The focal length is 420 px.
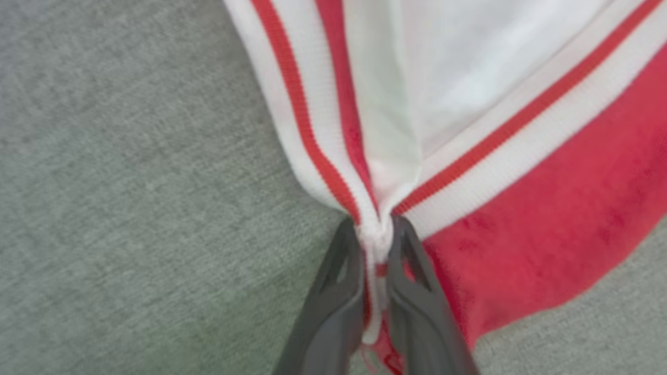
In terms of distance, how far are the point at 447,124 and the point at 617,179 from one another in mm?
46

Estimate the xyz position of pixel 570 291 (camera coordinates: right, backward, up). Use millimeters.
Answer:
(63, -104, -28)

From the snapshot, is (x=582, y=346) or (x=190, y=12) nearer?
(x=190, y=12)

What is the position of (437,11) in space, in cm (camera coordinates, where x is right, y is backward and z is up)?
(2.2, -8.7, 3.7)

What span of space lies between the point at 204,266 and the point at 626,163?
106 mm

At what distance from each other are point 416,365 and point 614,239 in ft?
0.228

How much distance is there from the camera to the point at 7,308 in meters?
0.098

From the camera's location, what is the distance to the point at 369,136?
0.094 metres

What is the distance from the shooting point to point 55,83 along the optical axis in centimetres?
9.0

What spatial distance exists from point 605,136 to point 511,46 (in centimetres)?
3.3

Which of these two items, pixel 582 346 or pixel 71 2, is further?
pixel 582 346

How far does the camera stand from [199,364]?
4.06 inches

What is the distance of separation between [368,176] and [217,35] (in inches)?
1.76

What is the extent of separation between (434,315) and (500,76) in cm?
5.6

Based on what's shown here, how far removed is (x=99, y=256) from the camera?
0.318 feet

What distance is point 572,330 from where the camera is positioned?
0.356 feet

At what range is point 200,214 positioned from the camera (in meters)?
0.096

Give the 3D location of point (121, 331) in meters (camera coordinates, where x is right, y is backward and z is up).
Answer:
(-0.051, -0.100, -0.035)

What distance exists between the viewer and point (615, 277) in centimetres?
10.5

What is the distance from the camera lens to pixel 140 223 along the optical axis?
9.6 cm
